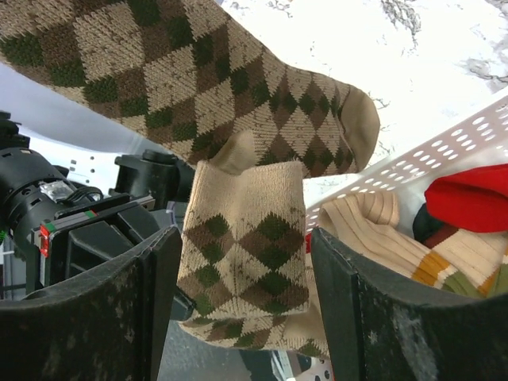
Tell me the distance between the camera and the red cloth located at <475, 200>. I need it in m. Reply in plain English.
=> I'd say 0.244m.
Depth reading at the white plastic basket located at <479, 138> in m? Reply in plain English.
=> Estimated at 0.247m.
